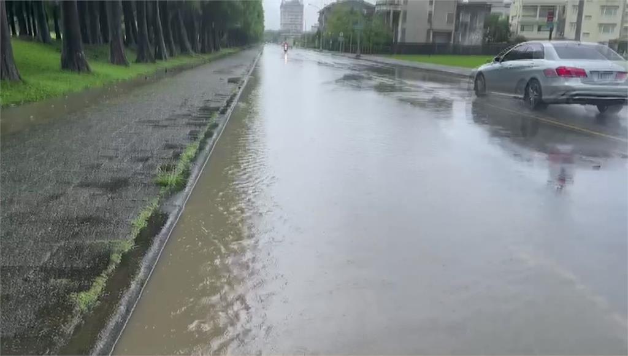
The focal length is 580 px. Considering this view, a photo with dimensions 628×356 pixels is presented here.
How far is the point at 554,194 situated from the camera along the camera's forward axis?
670cm

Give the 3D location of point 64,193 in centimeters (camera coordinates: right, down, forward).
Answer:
(-268, 16, 623)

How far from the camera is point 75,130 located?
34.0ft

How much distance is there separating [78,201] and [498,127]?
835 centimetres

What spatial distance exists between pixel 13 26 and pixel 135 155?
157 feet

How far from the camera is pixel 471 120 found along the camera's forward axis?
12.6 meters

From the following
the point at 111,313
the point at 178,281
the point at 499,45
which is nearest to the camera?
the point at 111,313

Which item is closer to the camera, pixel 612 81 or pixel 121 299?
pixel 121 299

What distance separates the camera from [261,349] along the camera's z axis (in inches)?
137

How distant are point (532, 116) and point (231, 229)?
9.66 m

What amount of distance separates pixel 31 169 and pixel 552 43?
12.0 meters

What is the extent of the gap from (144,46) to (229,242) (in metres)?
29.9

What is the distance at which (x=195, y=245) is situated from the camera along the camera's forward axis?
201 inches

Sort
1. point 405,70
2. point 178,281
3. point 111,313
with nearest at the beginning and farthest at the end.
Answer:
point 111,313 < point 178,281 < point 405,70

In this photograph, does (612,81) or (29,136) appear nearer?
(29,136)

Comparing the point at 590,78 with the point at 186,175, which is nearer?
the point at 186,175

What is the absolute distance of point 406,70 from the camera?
37.6 metres

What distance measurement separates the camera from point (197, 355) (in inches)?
133

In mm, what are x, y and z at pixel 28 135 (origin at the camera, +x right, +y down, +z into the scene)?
(-4790, -715, 9742)

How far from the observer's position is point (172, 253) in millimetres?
4918

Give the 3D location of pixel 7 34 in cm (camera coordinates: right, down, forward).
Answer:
(-858, -402, 1623)

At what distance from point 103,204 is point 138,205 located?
34cm

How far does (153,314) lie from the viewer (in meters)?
3.86
